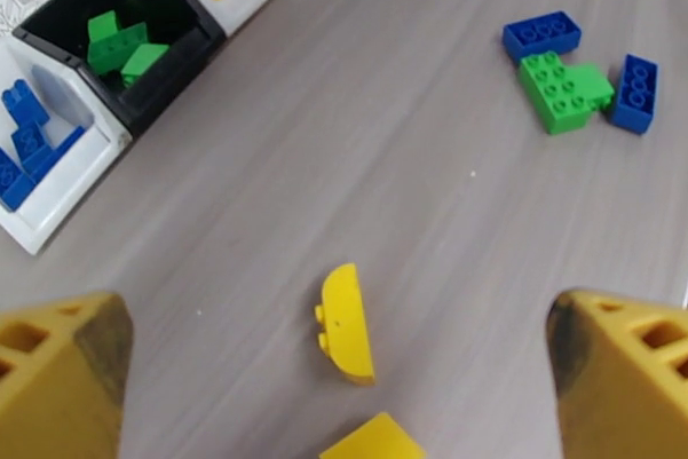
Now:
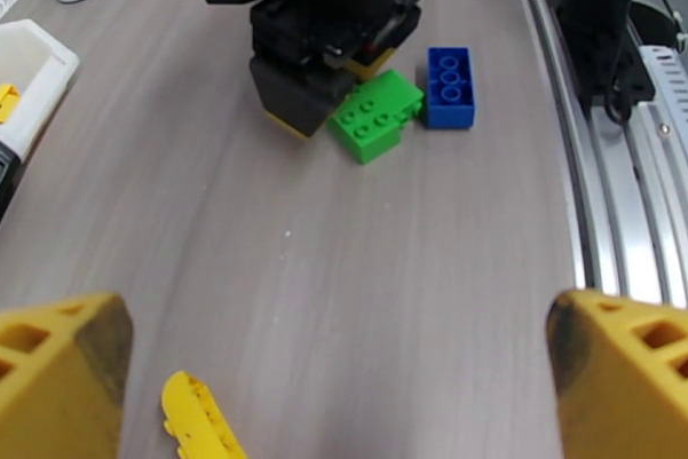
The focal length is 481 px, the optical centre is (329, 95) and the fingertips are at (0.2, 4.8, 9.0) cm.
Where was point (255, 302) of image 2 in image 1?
[429, 224]
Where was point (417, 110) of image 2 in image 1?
[605, 104]
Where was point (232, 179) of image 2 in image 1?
[434, 112]
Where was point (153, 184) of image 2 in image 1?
[359, 93]
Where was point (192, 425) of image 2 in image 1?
[346, 314]
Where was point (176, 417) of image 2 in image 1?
[332, 304]
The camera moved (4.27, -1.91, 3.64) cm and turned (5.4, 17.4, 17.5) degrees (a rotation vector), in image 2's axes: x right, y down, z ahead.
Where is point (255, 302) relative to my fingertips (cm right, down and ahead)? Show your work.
Same point in image 1: (429, 224)
Lens distortion: too large to triangulate
Depth ≈ 24.9 cm
Right of the camera ≈ -4.2 cm
Down from the camera ≈ 11.7 cm
Offset = (right, down, depth) − fingertips = (-4.2, 11.7, 24.9) − (0.2, 4.8, 9.0) = (-4.4, 6.9, 15.9) cm
Between the fingers? no
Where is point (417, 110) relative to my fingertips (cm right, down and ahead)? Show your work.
Same point in image 1: (605, 104)
Lens distortion: too large to triangulate
Depth ≈ 32.9 cm
Right of the camera = (x − centre x) × depth ÷ focal length = (417 − 329) × 32.9 ÷ 481 = 6.0 cm
Down from the camera = (y − centre y) × depth ÷ focal length = (110 − 95) × 32.9 ÷ 481 = 1.0 cm
Offset = (right, down, depth) − fingertips = (6.0, 1.0, 32.9) − (0.2, 4.8, 9.0) = (5.8, -3.8, 23.9) cm
Between the fingers? no
